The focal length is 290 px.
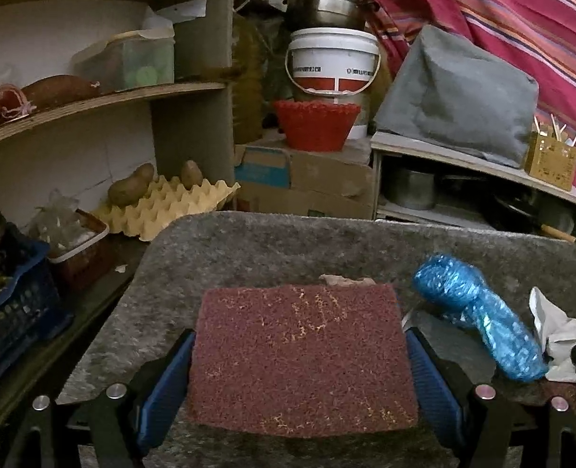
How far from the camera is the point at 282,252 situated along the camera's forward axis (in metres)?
0.333

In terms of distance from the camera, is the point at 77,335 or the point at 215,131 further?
the point at 215,131

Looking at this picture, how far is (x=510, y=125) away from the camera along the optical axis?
60.6cm

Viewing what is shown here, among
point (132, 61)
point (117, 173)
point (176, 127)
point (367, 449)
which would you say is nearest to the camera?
point (367, 449)

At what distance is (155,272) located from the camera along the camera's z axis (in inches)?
12.15

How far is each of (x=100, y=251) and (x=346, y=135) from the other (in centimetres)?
64.3

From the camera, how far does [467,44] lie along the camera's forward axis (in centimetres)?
60.7

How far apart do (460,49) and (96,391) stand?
40.68 inches

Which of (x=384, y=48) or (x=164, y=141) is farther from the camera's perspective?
(x=384, y=48)

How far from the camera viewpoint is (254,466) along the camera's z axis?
13.6 cm

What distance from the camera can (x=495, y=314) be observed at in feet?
0.552

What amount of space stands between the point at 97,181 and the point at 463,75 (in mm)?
1003

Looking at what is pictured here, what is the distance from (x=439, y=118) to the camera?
2.435 ft

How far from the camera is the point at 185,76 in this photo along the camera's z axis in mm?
636

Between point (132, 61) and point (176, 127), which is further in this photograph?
point (176, 127)

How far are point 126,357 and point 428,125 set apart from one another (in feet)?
3.045

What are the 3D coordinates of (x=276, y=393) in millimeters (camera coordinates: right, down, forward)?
(-4, 56, 92)

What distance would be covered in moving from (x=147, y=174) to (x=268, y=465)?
733 mm

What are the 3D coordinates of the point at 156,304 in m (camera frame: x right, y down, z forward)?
(-0.130, 0.067, 0.262)

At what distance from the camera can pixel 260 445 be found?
0.149 metres

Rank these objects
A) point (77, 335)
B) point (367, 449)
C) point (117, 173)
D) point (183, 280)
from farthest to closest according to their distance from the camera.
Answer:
point (117, 173) > point (77, 335) > point (183, 280) > point (367, 449)

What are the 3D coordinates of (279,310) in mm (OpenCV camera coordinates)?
(-4, 31, 114)

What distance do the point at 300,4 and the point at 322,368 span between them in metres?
1.032
